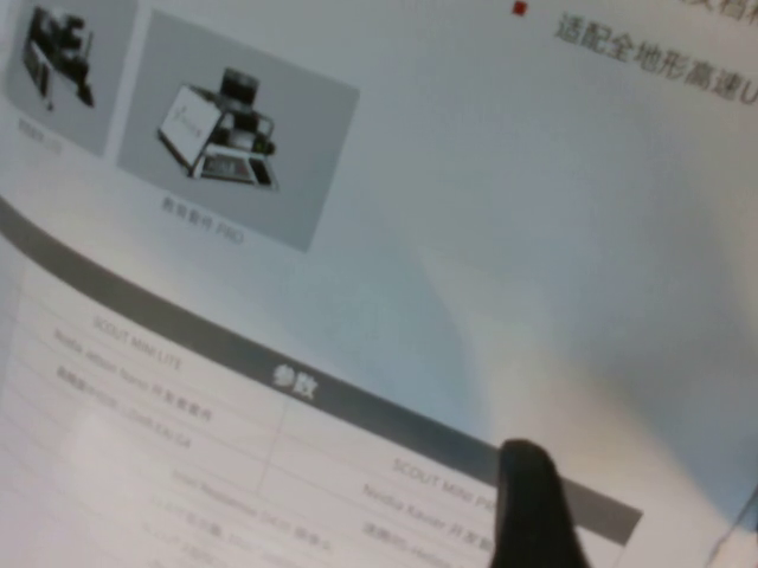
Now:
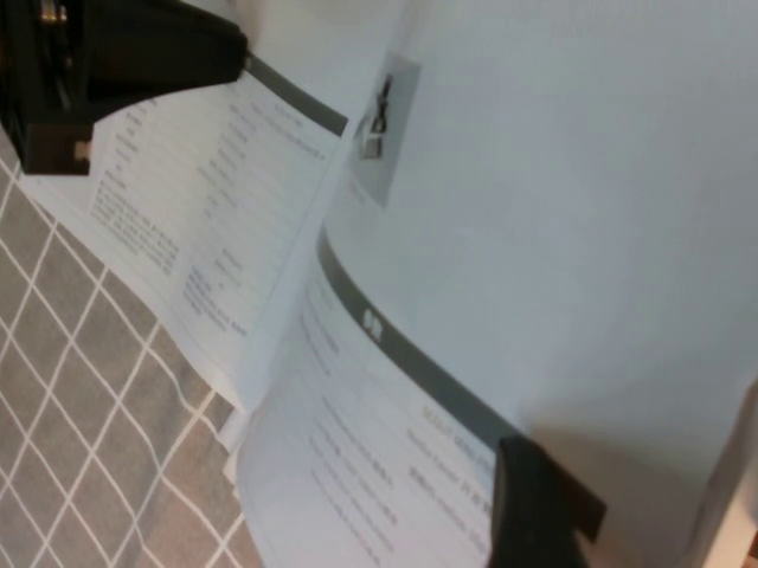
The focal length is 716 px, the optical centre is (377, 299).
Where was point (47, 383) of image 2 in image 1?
out of view
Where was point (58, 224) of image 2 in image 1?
out of view
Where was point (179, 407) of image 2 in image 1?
out of view
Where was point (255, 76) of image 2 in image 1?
out of view
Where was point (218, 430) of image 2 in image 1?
out of view
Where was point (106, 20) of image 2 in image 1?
out of view
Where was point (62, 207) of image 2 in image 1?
out of view
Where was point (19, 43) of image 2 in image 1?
out of view
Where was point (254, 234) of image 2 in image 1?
out of view
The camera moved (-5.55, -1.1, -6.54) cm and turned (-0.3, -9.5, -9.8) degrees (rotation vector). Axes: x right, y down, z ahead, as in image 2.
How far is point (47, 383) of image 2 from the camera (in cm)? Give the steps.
Same point in image 1: out of view, so can't triangulate
Depth ≈ 41.5 cm
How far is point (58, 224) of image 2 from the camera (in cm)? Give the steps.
Same point in image 1: out of view, so can't triangulate
Depth ≈ 39.7 cm
